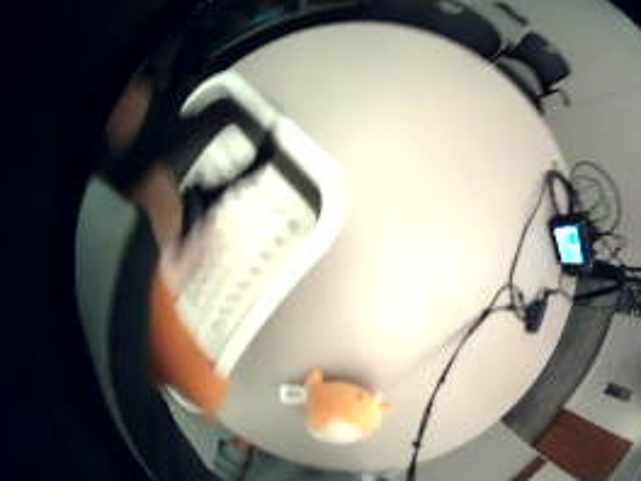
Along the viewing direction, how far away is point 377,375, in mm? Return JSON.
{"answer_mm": 272}

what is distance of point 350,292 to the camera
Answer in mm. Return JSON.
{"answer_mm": 273}

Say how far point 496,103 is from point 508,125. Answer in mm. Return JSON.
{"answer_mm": 63}

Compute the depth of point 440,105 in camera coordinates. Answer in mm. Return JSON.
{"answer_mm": 266}

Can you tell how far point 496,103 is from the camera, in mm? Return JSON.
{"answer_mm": 254}

